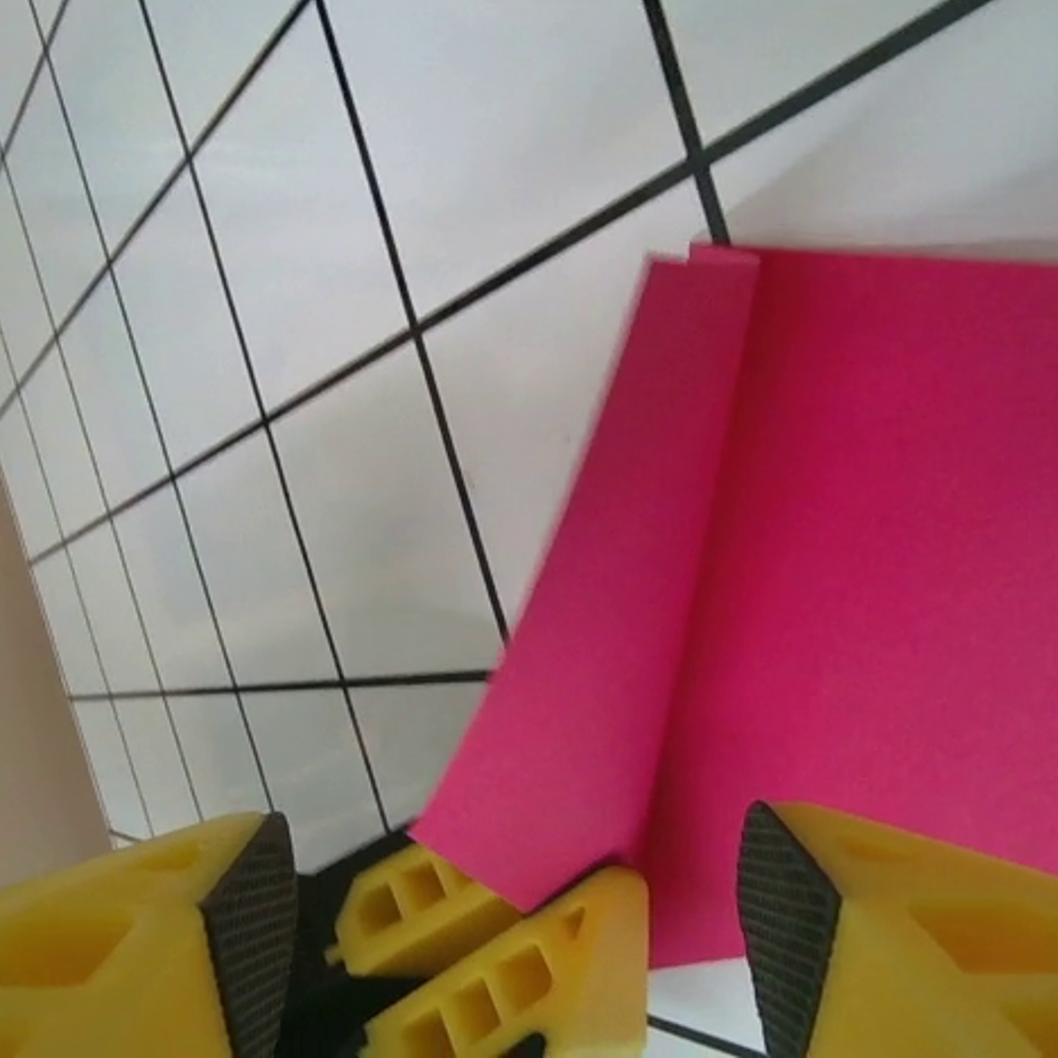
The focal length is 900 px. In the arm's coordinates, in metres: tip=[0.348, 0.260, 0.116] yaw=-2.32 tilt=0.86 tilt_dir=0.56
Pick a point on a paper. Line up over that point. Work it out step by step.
Paper: pixel (961, 464)
Where the gripper would land: (941, 611)
Offset right in the picture ≈ 0.001 m
Offset up in the picture ≈ 0.027 m
Picture right, in the arm's axes = (cos(yaw), sin(yaw)) = (cos(-2.32), sin(-2.32)) = (-0.681, -0.732)
Picture up, in the arm's axes = (-sin(yaw), cos(yaw)) = (0.732, -0.681)
Move = offset right × picture right + offset up × picture up = 0.001 × (-0.681, -0.732) + 0.027 × (0.732, -0.681) = (0.019, -0.019) m
New position = tip + move = (0.348, 0.260) + (0.019, -0.019) = (0.367, 0.241) m
Distance to move = √(0.019² + (-0.019)²) = 0.027 m
Lined up already (within 0.02 m)? 0.027 ≥ 0.02, so no
